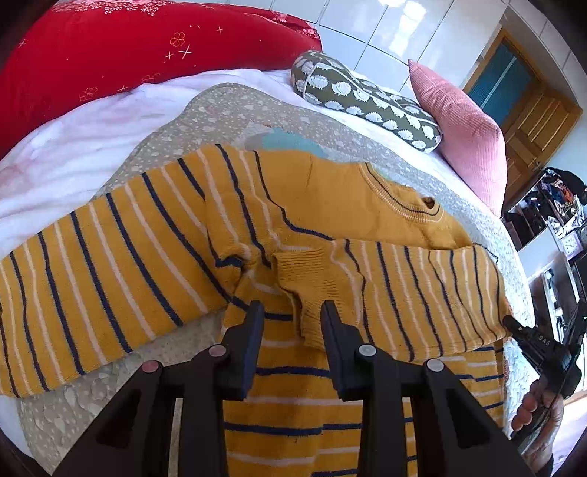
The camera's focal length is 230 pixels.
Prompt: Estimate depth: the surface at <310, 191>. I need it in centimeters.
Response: 23.5 centimeters.

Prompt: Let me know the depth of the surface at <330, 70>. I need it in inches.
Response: 14.5 inches.

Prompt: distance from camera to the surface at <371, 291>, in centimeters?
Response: 18.6 centimeters.

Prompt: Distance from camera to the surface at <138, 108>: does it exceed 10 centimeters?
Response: Yes.

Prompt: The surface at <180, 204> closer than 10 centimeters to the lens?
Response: No.

